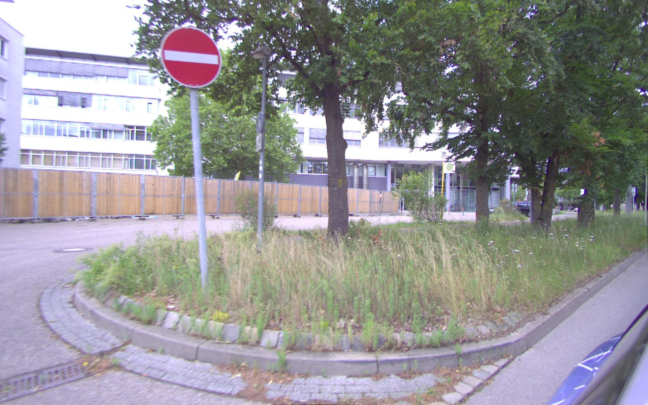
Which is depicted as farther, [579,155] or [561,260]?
[579,155]

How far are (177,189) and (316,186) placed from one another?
27.0 meters

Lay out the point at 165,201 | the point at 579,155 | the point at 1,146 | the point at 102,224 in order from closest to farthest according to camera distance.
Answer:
the point at 579,155, the point at 102,224, the point at 165,201, the point at 1,146

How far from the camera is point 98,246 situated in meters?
8.54

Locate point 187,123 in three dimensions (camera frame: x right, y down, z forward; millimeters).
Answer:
(-10805, -5919, 27301)

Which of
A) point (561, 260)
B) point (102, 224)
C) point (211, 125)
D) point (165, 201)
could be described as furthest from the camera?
point (211, 125)

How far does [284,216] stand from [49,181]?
12850mm

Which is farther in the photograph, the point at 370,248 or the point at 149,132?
the point at 149,132

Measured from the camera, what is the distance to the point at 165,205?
17359mm

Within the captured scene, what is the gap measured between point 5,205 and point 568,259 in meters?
18.7

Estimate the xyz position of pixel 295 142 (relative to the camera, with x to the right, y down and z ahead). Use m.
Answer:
(-2.21, -4.98, 31.12)

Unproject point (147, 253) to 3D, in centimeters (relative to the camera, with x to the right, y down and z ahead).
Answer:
(-236, 73, 458)

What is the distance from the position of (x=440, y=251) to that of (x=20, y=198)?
1610cm

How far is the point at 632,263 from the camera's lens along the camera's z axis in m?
8.29

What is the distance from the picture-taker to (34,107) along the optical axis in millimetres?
40050

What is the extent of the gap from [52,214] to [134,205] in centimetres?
318

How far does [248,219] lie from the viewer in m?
11.2

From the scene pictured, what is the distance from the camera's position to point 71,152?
40.8 meters

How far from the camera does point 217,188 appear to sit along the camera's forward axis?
19196 mm

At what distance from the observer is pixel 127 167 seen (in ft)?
142

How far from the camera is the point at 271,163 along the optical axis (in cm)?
3097

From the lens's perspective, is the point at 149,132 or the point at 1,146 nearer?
the point at 1,146

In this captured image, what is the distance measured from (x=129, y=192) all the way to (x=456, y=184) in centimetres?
4783
